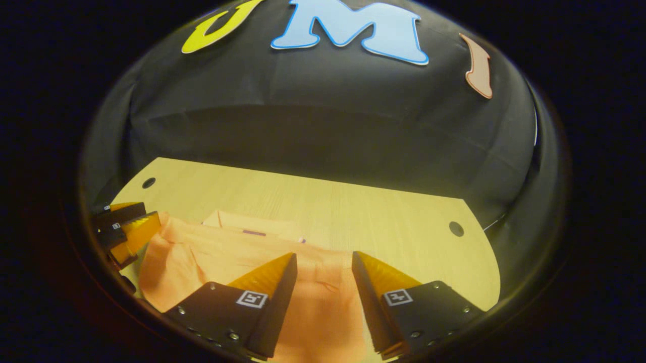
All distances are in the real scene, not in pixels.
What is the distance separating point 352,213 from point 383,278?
0.677 ft

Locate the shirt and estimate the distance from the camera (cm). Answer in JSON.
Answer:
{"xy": [212, 252], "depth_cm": 17.5}

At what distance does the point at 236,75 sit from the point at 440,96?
48.1cm

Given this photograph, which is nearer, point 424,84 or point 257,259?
point 257,259

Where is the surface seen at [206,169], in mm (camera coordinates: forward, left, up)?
(341, 307, 50)

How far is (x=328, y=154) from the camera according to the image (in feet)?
1.165

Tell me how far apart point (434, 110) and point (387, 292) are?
401 millimetres

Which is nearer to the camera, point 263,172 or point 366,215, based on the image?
point 366,215

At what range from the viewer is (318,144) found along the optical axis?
34.4cm

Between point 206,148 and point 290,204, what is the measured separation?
31.2 cm

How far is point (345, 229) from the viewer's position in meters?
0.264

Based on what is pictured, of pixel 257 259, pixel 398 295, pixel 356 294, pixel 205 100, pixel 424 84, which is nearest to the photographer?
pixel 398 295

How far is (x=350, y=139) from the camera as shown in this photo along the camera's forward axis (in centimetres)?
33.4

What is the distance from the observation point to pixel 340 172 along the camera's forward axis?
379mm

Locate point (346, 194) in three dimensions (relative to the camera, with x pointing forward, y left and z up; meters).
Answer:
(0.338, -0.048, -0.022)

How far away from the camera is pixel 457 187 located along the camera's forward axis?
378mm

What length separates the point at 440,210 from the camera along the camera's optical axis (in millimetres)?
331

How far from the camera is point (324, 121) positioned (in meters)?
0.314
